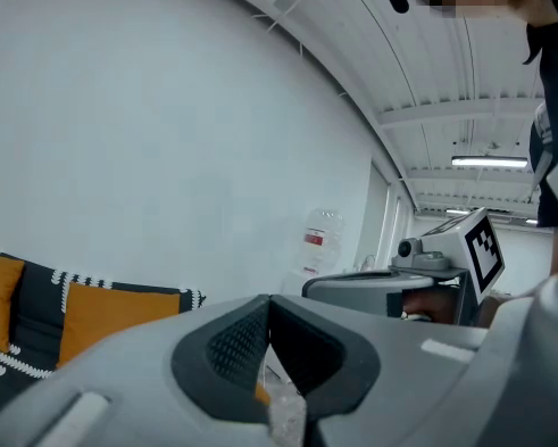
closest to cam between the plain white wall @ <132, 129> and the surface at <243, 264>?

the plain white wall @ <132, 129>

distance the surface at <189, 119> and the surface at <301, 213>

100.1cm

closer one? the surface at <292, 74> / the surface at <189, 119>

the surface at <189, 119>

